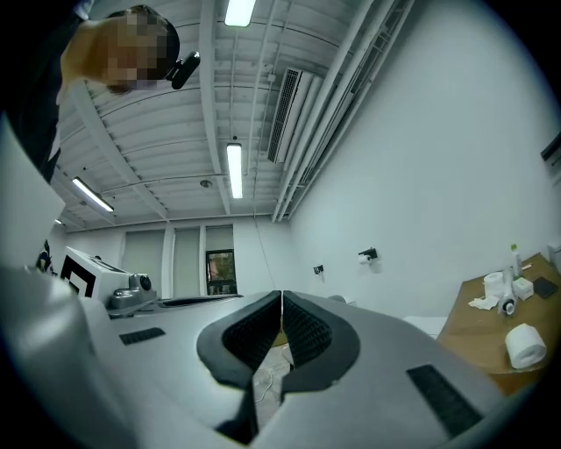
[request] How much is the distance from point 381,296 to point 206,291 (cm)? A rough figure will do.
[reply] Looks like 328 cm.
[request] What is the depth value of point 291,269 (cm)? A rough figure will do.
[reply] Maybe 316 cm.
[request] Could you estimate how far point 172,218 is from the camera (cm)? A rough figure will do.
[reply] It's 280 cm away.
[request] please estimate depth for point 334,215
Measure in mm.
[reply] It's about 1830 mm away.
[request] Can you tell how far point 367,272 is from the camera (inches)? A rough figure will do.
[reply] Somewhere near 50 in.
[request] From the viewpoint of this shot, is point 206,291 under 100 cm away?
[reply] no
